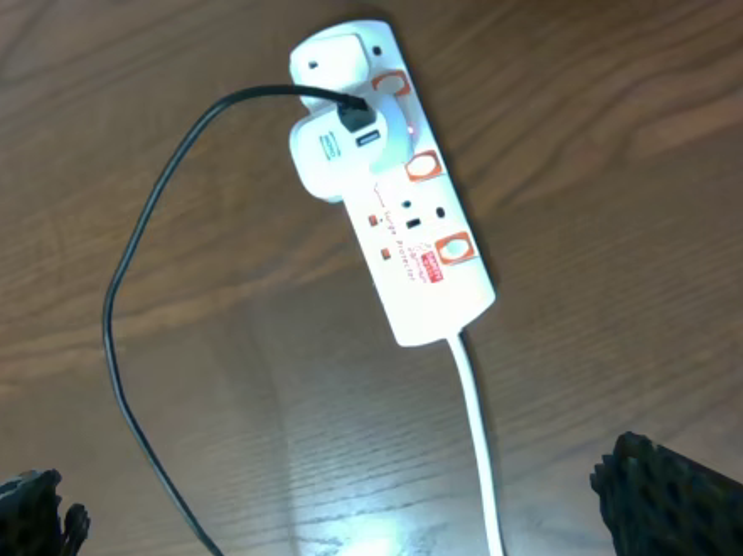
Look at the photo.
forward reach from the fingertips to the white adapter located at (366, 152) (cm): 24.6
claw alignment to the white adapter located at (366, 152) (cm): right by 3.0 / up by 1.9
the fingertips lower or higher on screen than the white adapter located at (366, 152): lower
